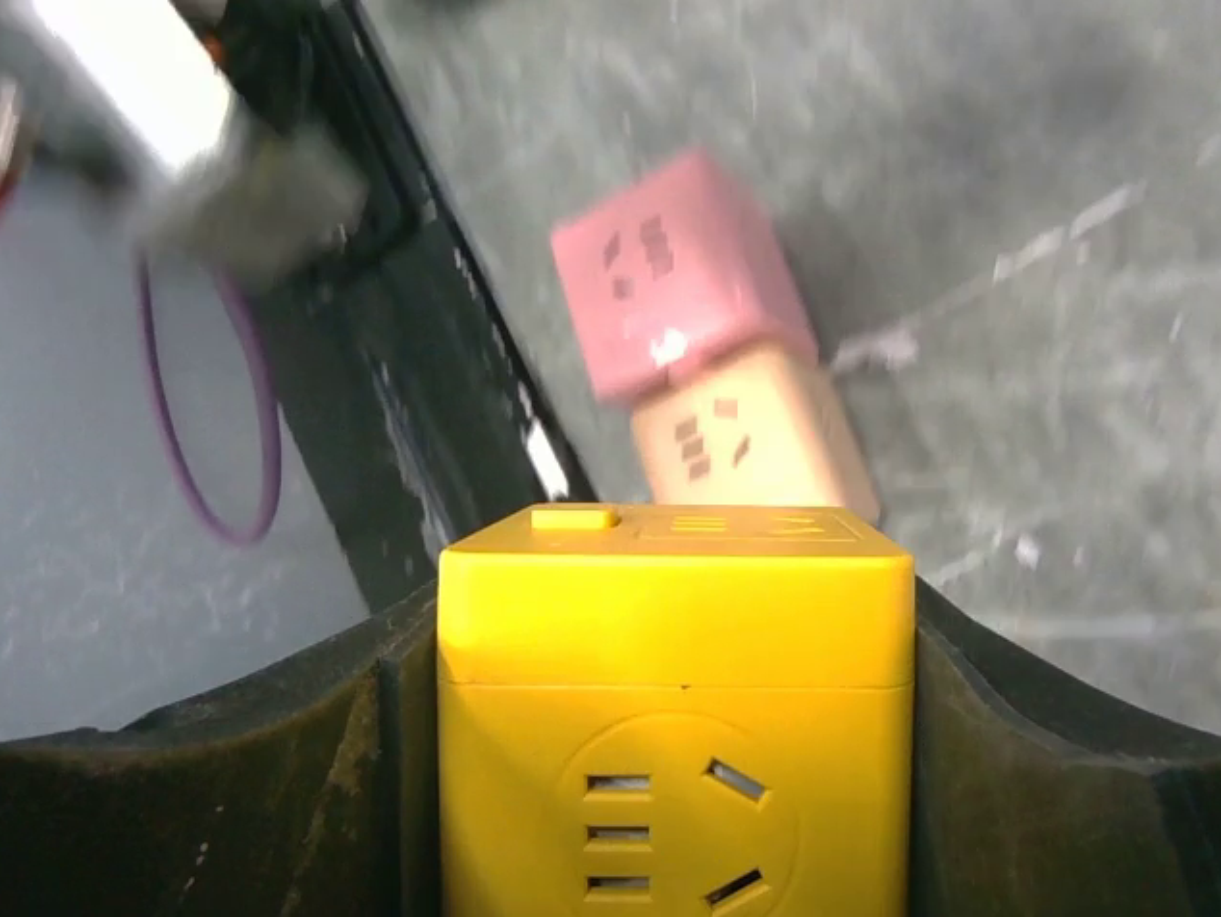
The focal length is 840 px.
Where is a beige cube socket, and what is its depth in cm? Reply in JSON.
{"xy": [744, 438], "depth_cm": 24.5}
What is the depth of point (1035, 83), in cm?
26.7
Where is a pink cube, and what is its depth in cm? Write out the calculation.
Location: (675, 278)
Edge pixels: (647, 176), (704, 364)
Size in the image = sqrt((704 - 647)^2 + (364 - 176)^2) = 196 px
Real size ≈ 6.1 cm
Distance from the camera = focal length * real size / size in the image = 840 * 6.1 / 196 = 26.1 cm
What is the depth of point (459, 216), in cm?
35.2
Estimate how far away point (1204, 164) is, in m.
0.250
